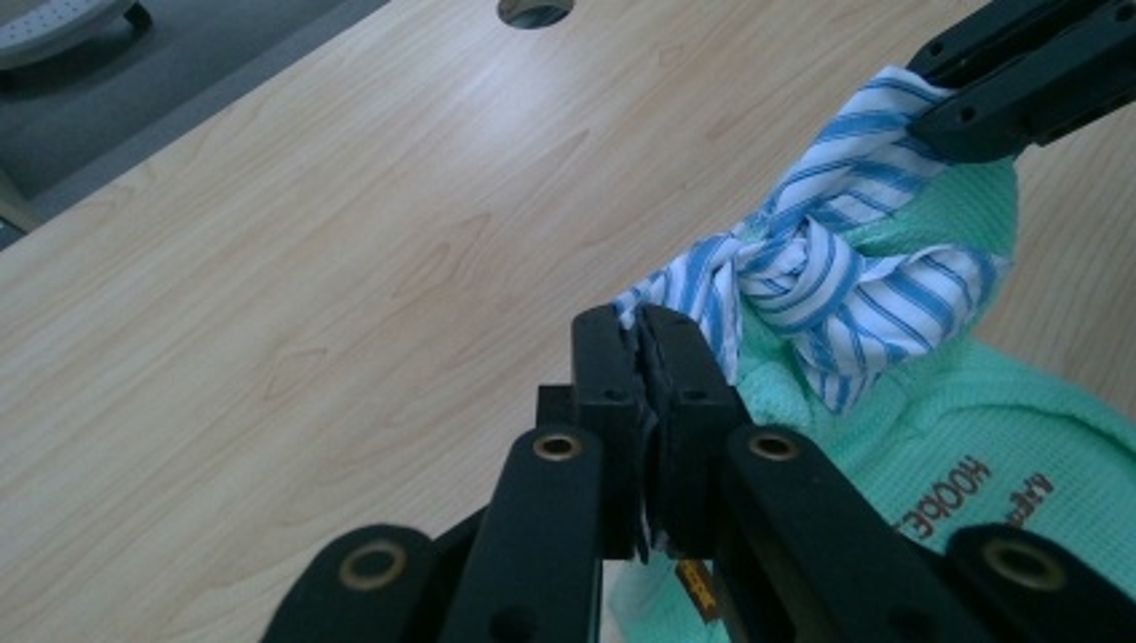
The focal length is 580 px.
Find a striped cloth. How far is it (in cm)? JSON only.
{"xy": [866, 312], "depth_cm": 13.6}
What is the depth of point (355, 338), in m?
0.26
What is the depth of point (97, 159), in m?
1.14
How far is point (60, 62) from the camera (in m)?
1.30
